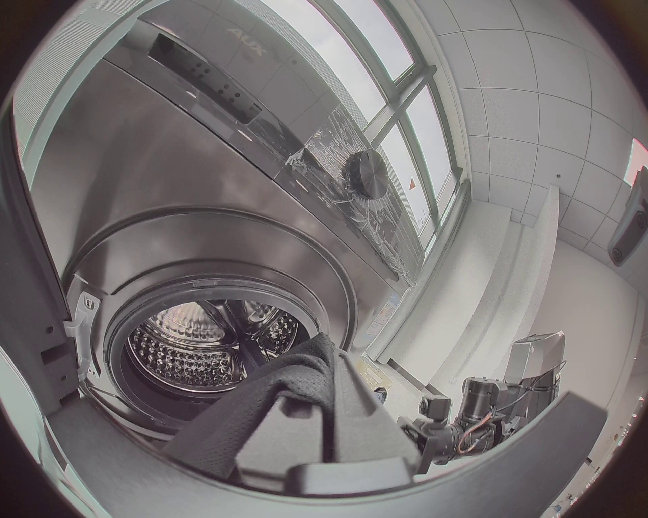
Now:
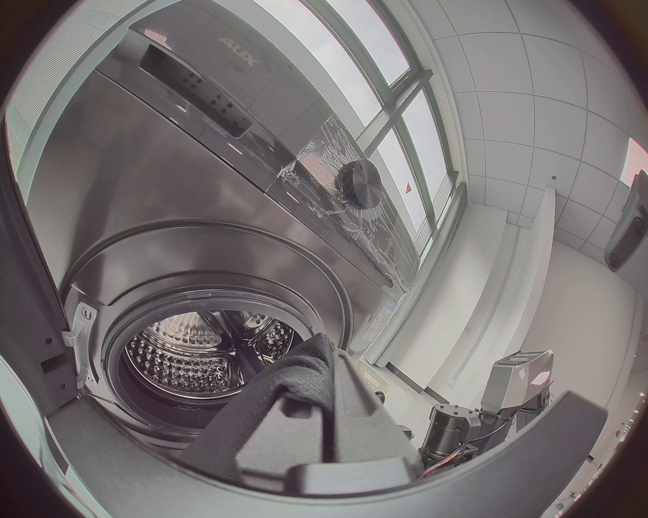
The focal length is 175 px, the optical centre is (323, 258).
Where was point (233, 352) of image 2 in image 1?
[236, 346]
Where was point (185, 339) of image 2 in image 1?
[188, 333]
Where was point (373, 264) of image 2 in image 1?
[379, 256]
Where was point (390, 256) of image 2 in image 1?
[396, 248]
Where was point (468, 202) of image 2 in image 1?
[472, 199]
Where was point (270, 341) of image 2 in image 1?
[274, 335]
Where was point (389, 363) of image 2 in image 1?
[391, 360]
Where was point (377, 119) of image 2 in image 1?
[381, 115]
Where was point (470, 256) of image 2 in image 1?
[473, 254]
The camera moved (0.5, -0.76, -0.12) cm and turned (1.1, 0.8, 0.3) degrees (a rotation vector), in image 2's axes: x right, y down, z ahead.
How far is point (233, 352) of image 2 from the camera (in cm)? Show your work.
In image 1: (236, 346)
Lens distortion: too large to triangulate
Depth ≈ 51.1 cm
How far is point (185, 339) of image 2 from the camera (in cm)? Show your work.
In image 1: (188, 333)
Lens distortion: too large to triangulate
Depth ≈ 39.7 cm
